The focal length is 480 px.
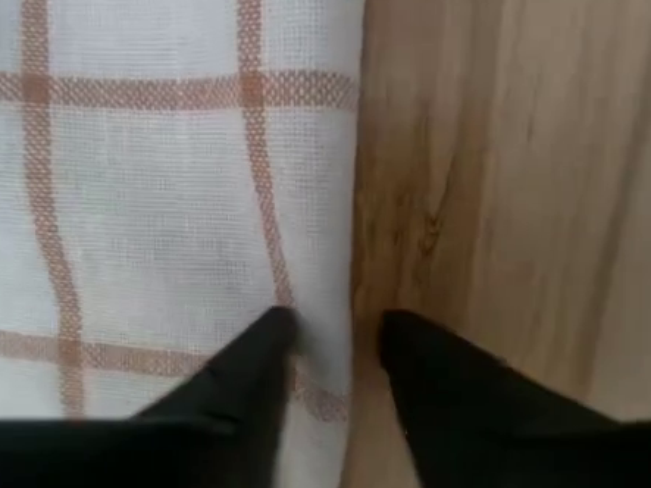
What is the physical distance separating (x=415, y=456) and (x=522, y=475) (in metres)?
0.04

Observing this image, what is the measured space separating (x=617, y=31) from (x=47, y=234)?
0.12 m

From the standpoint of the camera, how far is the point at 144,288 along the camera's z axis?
108 mm

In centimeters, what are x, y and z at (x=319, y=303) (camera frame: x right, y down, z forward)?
(-0.1, 1.3, 10.2)

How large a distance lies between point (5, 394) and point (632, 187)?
14.9cm

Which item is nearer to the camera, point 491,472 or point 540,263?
point 491,472

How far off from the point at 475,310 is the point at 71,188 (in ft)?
0.30

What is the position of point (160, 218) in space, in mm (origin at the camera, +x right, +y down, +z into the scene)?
(-37, -6, 104)

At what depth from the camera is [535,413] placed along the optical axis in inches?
2.43

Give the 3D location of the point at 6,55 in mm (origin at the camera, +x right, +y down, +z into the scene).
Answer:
(-70, -42, 101)

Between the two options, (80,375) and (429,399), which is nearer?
(429,399)

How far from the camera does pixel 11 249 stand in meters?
0.11

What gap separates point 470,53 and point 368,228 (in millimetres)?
38

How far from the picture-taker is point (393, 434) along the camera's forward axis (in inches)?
4.16

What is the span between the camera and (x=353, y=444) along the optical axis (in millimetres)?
110

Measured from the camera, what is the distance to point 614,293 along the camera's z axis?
0.09 meters

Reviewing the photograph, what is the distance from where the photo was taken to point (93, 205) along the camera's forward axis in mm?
106

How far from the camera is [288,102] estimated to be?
9.4 cm

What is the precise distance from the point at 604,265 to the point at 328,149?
0.06 metres

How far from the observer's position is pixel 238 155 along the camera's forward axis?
0.10 meters
